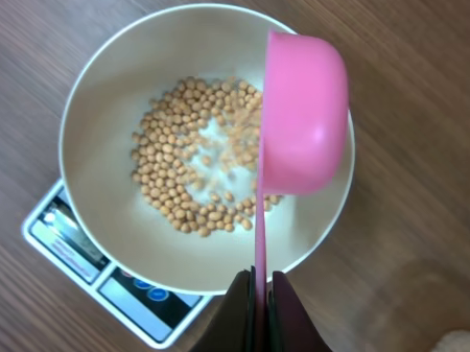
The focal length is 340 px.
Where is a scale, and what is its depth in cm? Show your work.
Location: (157, 311)
Endpoints: (35, 208), (187, 326)
Span in pixels = √((187 - 35)² + (326 - 208)²) = 192 px
Physical span ≈ 15.2 cm
Distance from the camera = focal length × physical span / span in pixels = 340 × 15.2 / 192 = 26.9 cm
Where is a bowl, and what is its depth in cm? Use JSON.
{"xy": [201, 40], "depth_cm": 22.4}
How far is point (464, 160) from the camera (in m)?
0.311
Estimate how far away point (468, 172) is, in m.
0.310
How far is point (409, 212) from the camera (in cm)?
30.4
